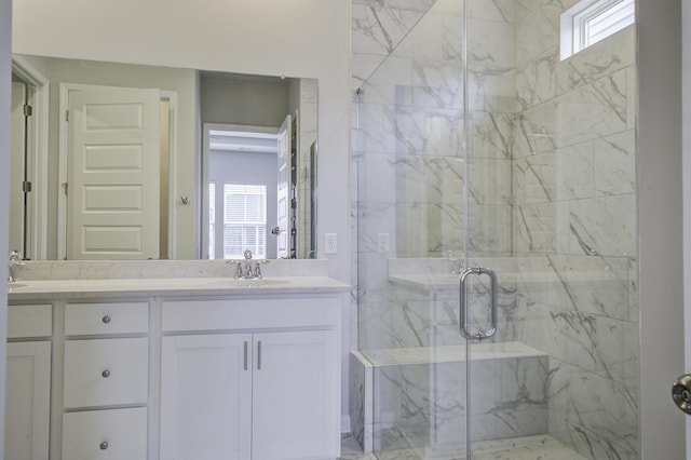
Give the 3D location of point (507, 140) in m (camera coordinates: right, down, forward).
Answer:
(0.76, -0.42, 1.96)

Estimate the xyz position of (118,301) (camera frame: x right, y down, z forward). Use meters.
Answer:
(-0.96, 0.30, 1.76)

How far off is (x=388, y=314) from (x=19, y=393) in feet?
5.35

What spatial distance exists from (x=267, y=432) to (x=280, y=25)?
7.14ft

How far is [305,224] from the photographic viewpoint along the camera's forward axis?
96.1 inches

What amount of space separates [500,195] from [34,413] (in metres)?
2.18

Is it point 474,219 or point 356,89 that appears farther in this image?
point 356,89

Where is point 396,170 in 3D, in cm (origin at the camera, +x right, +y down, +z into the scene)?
(26, -31, 212)

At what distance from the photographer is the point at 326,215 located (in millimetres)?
2479

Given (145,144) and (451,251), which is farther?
(145,144)

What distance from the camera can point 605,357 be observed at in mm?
1503

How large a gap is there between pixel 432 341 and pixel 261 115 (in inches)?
62.3

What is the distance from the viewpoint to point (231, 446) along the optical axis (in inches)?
72.6

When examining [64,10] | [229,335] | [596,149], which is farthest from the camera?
[64,10]

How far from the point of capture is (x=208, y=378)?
1834mm

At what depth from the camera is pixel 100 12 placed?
7.30ft

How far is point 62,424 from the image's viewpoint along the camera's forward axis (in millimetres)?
1710

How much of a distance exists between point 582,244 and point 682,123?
1087 millimetres

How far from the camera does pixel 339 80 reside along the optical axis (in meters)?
2.51

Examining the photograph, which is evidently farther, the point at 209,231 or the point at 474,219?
the point at 209,231

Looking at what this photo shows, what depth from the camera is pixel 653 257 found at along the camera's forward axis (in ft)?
2.24

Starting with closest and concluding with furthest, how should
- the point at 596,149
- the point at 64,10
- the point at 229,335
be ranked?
the point at 596,149, the point at 229,335, the point at 64,10

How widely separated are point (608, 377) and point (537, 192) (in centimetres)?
82
